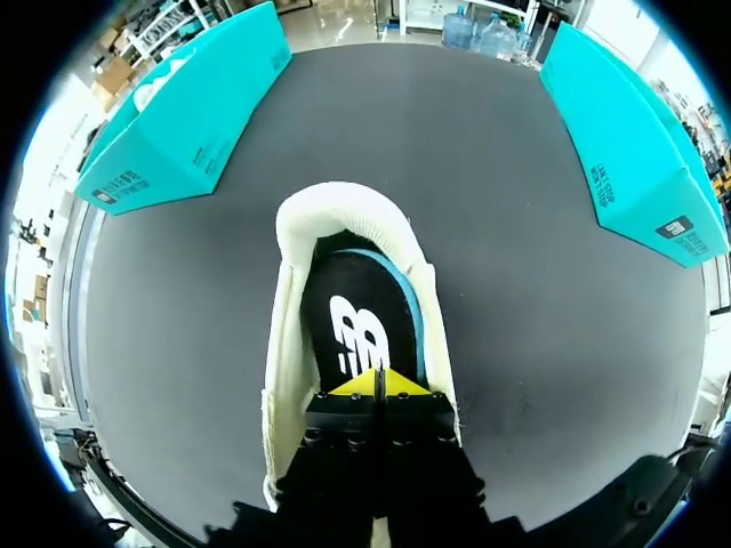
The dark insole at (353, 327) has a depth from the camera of 4.5 in.
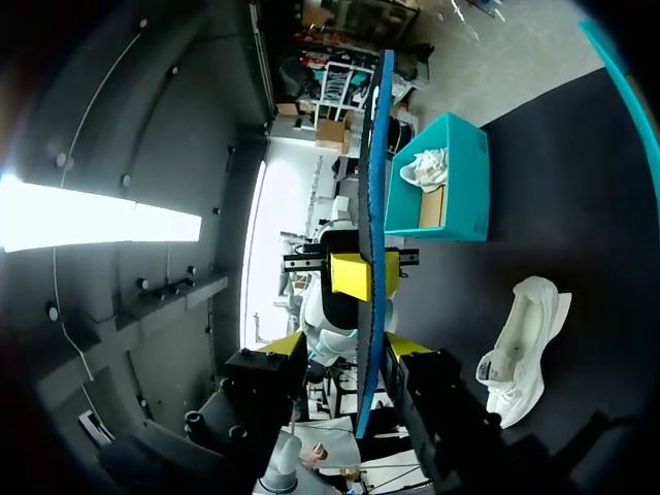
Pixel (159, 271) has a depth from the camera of 92.9 in.
